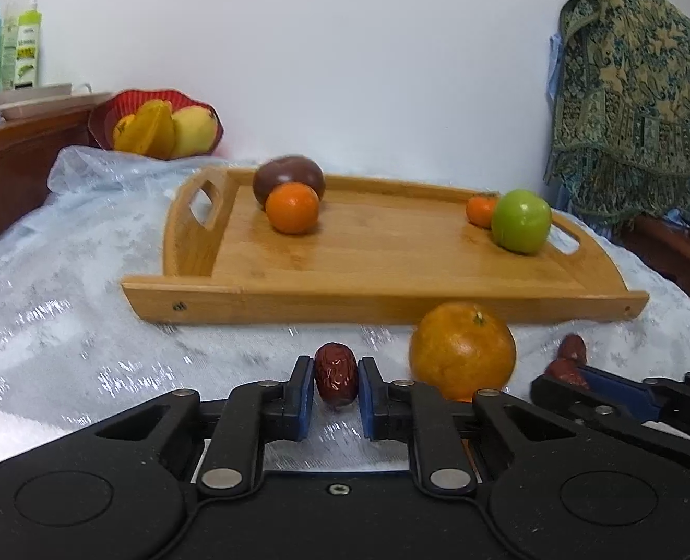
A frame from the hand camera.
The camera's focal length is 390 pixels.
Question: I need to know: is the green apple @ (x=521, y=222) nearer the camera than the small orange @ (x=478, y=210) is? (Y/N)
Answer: Y.

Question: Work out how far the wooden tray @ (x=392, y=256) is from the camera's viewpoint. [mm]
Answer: Around 297 millimetres.

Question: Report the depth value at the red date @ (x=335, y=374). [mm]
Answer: Around 142 millimetres.

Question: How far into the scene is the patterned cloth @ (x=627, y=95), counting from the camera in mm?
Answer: Around 637 millimetres.

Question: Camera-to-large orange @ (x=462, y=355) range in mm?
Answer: Around 168 millimetres.

